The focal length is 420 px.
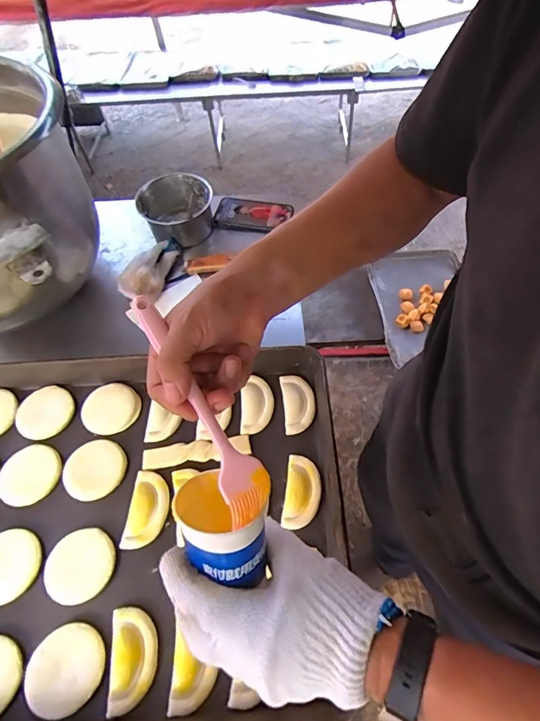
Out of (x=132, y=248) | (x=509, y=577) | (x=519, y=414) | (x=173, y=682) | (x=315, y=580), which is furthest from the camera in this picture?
(x=132, y=248)

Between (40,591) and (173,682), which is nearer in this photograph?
(173,682)

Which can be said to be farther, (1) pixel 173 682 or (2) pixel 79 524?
(2) pixel 79 524

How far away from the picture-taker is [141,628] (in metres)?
0.468

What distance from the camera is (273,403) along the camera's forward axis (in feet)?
1.923

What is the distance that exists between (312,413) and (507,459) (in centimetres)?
34.6

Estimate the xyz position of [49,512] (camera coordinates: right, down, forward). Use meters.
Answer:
(-0.260, 0.177, 0.539)

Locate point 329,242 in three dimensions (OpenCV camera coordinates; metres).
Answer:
(0.054, -0.107, 0.368)

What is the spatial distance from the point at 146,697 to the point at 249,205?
0.710 m

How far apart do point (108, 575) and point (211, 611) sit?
24.5 centimetres

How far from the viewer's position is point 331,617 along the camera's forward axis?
0.289m

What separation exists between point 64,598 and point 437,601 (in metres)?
0.500

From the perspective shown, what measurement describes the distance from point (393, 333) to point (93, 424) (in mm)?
1137

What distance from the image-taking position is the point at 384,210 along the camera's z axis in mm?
378

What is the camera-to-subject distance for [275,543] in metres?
0.348

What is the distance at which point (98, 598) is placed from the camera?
0.489m

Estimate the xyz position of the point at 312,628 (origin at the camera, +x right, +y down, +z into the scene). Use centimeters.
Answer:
(2.9, 17.1, 28.8)

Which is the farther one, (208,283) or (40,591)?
(40,591)

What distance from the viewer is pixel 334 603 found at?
0.964 ft

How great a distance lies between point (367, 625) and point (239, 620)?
84mm

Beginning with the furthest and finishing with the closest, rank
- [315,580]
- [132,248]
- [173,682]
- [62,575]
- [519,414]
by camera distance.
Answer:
[132,248] > [62,575] > [173,682] > [315,580] > [519,414]

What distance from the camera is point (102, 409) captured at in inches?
23.20

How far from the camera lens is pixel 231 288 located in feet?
1.103
